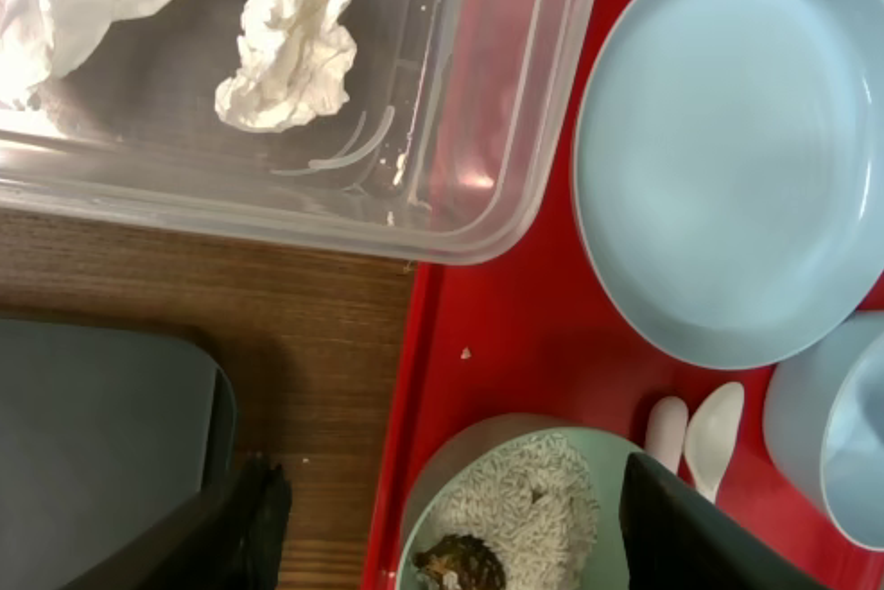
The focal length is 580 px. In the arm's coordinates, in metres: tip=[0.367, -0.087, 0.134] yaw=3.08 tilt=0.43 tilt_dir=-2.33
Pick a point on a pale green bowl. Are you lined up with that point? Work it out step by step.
Pale green bowl: pixel (606, 449)
Going straight down, the gripper lands at: (351, 317)
Offset right in the picture ≈ 0.101 m
Offset up in the picture ≈ -0.055 m
Picture right, in the arm's axes = (cos(yaw), sin(yaw)) = (cos(3.08), sin(3.08)) = (-0.998, 0.062)
Picture up, in the arm's axes = (-sin(yaw), cos(yaw)) = (-0.062, -0.998)
Move = offset right * picture right + offset up * picture up = 0.101 * (-0.998, 0.062) + (-0.055) * (-0.062, -0.998) = (-0.097, 0.061) m
Target = tip + move = (0.367, -0.087) + (-0.097, 0.061) = (0.270, -0.026) m
Distance to move = sqrt((-0.097)^2 + 0.061^2) = 0.115 m
Lined up (within 0.02 m)? 0.115 >= 0.02, so no
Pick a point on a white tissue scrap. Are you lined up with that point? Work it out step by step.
White tissue scrap: pixel (284, 88)
Going straight down, the gripper lands at: (351, 317)
Offset right in the picture ≈ -0.023 m
Offset up in the picture ≈ 0.082 m
Picture right, in the arm's axes = (cos(yaw), sin(yaw)) = (cos(3.08), sin(3.08)) = (-0.998, 0.062)
Picture up, in the arm's axes = (-sin(yaw), cos(yaw)) = (-0.062, -0.998)
Move = offset right * picture right + offset up * picture up = -0.023 * (-0.998, 0.062) + 0.082 * (-0.062, -0.998) = (0.018, -0.083) m
Target = tip + move = (0.367, -0.087) + (0.018, -0.083) = (0.385, -0.170) m
Distance to move = sqrt(0.018^2 + (-0.083)^2) = 0.085 m
Lined up (within 0.02 m)? 0.085 >= 0.02, so no
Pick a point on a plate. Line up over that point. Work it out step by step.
Plate: pixel (746, 144)
Going straight down, the gripper lands at: (351, 317)
Offset right in the picture ≈ 0.180 m
Offset up in the picture ≈ 0.073 m
Picture right, in the arm's axes = (cos(yaw), sin(yaw)) = (cos(3.08), sin(3.08)) = (-0.998, 0.062)
Picture up, in the arm's axes = (-sin(yaw), cos(yaw)) = (-0.062, -0.998)
Move = offset right * picture right + offset up * picture up = 0.180 * (-0.998, 0.062) + 0.073 * (-0.062, -0.998) = (-0.184, -0.062) m
Target = tip + move = (0.367, -0.087) + (-0.184, -0.062) = (0.183, -0.149) m
Distance to move = sqrt((-0.184)^2 + (-0.062)^2) = 0.194 m
Lined up already (within 0.02 m)? 0.194 >= 0.02, so no
